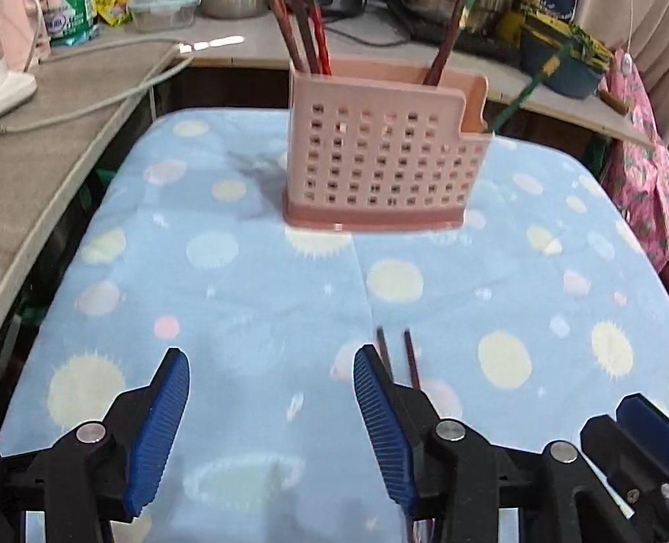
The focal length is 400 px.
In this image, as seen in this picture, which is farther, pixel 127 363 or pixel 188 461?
pixel 127 363

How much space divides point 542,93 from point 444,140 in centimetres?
58.3

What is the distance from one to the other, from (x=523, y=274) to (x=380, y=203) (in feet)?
0.526

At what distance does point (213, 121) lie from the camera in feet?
1.575

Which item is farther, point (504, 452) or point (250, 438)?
point (250, 438)

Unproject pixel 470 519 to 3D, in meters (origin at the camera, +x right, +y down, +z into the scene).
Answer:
(0.025, 0.042, 0.056)

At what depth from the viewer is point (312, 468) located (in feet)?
0.748

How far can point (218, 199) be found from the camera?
14.71 inches

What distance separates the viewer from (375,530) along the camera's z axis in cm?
20.6

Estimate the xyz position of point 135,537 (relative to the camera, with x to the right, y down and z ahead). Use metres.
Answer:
(-0.108, 0.160, 0.175)

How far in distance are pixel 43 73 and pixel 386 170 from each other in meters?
0.518

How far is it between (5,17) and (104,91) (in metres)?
0.252

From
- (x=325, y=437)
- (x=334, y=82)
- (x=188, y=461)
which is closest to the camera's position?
(x=188, y=461)

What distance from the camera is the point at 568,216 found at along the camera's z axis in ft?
1.474

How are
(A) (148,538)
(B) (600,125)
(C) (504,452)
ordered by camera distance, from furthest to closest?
(B) (600,125), (A) (148,538), (C) (504,452)

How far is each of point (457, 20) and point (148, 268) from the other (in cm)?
34.5

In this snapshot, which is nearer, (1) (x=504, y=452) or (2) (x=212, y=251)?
(1) (x=504, y=452)

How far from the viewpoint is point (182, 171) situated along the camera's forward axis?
396 millimetres

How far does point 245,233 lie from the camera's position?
35.0 centimetres

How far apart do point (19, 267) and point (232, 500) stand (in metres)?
0.212

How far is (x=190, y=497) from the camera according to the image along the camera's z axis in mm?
201

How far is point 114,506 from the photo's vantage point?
0.057m

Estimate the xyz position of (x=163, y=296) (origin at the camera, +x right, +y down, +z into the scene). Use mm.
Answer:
(-133, 20, 291)
